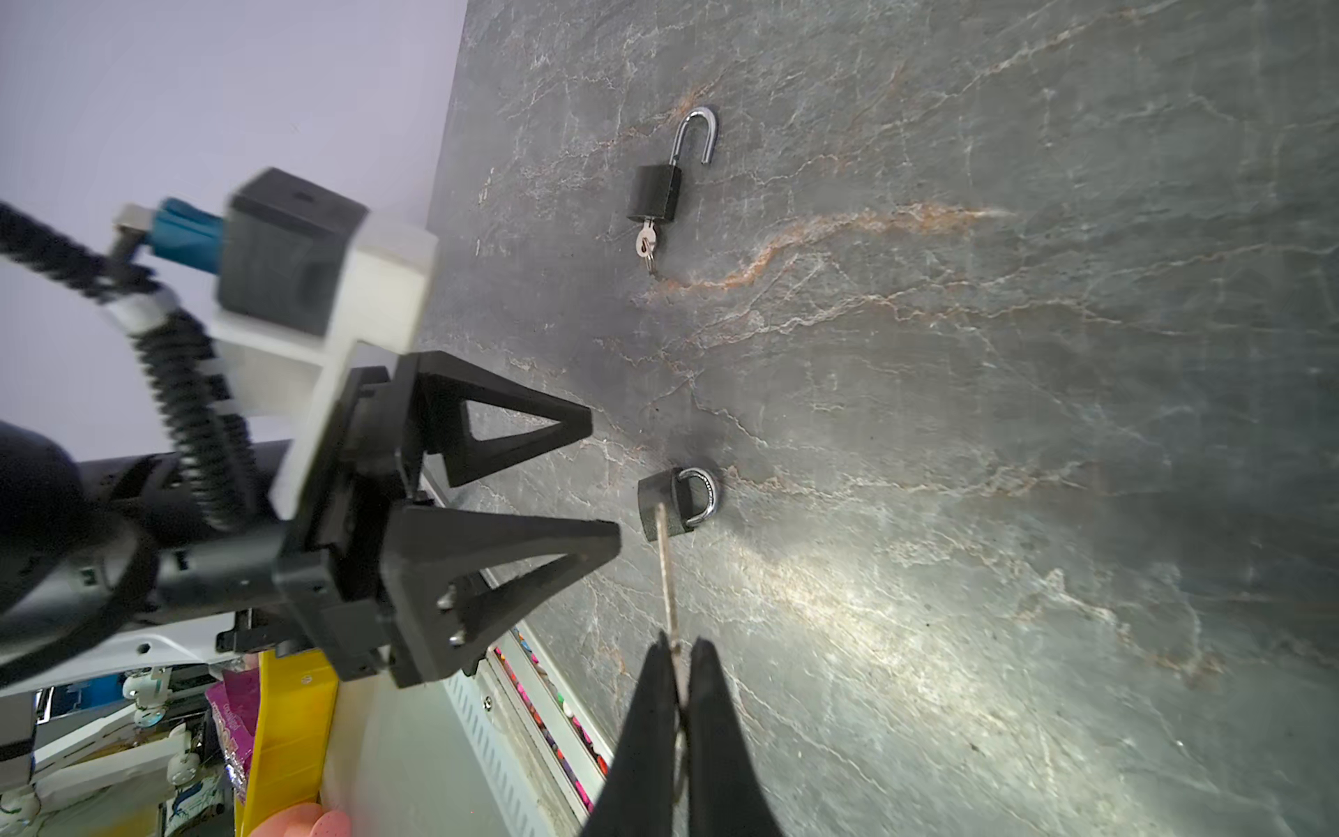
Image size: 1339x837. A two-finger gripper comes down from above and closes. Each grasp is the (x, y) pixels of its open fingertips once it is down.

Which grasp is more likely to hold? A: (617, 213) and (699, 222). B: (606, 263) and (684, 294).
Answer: A

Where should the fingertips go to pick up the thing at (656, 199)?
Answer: [[628, 259], [686, 152]]

